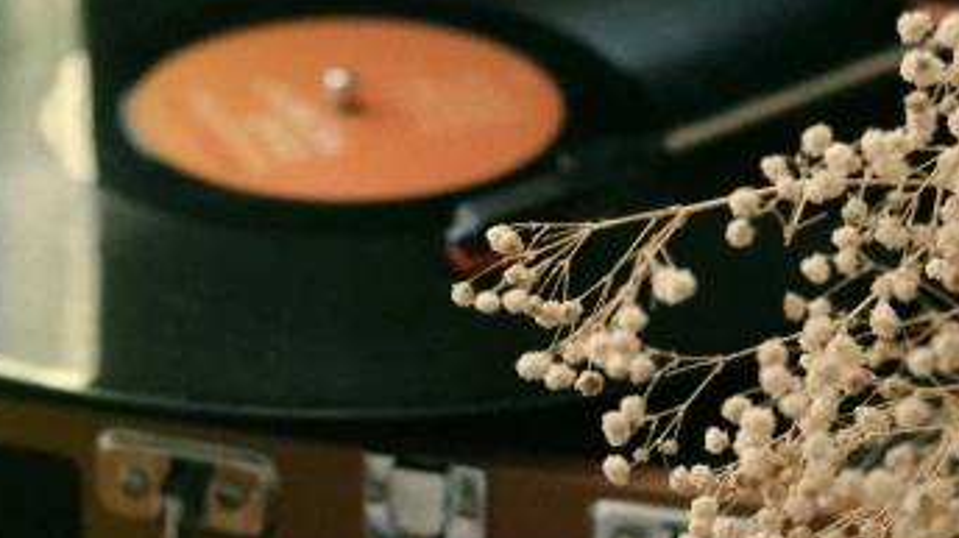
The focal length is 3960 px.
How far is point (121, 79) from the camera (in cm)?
94.5
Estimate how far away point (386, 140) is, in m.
0.92
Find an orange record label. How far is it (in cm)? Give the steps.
Location: (344, 107)
Opposite edges: (126, 107), (561, 107)
Apparent size = 561 - 126 = 435 px
True size ≈ 10.3 cm
Depth = focal length * true size / apparent size = 3960 * 10.3 / 435 = 93.8 cm
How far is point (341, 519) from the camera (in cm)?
83.1
